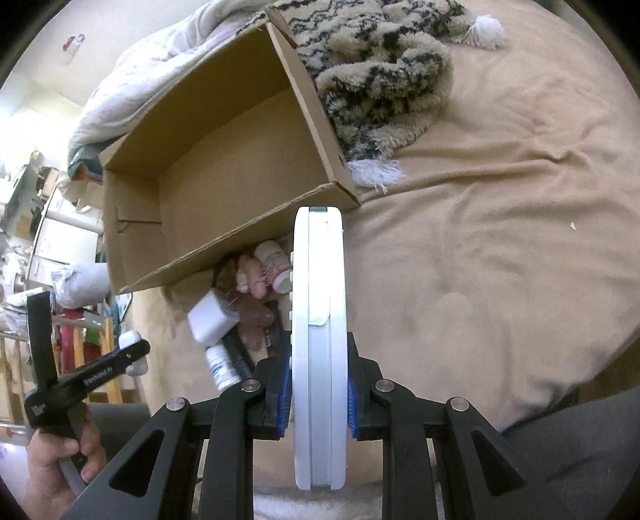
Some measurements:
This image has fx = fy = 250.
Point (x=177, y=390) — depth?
About 10.5 inches
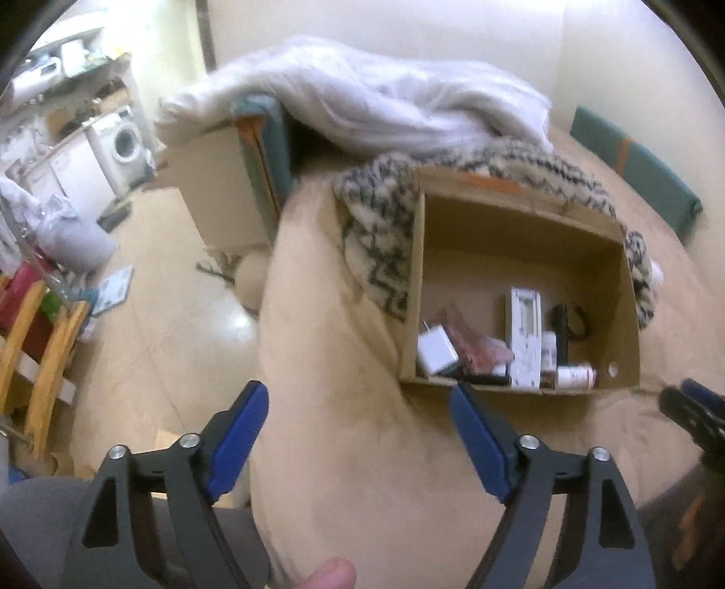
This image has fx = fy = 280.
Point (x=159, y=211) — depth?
About 55.2 inches
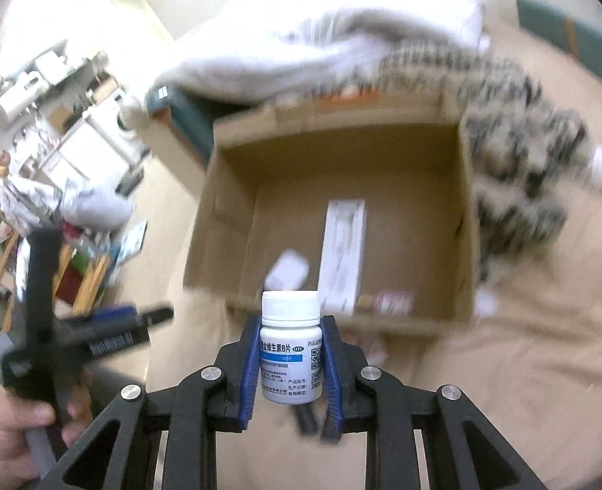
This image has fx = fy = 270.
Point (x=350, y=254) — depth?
About 11.3 inches
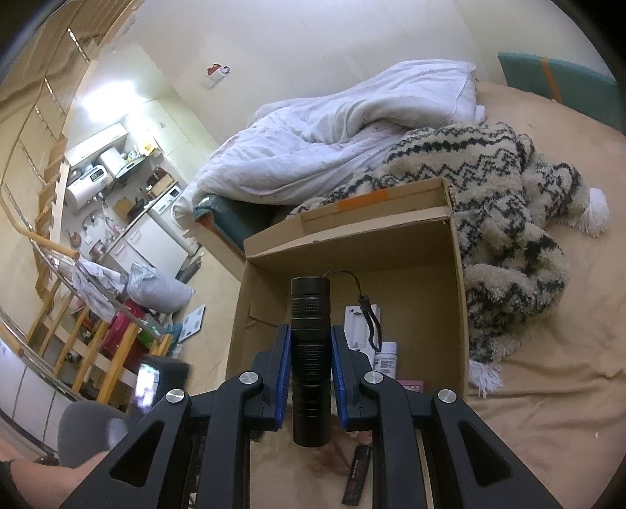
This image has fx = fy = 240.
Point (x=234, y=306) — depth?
About 56.6 inches
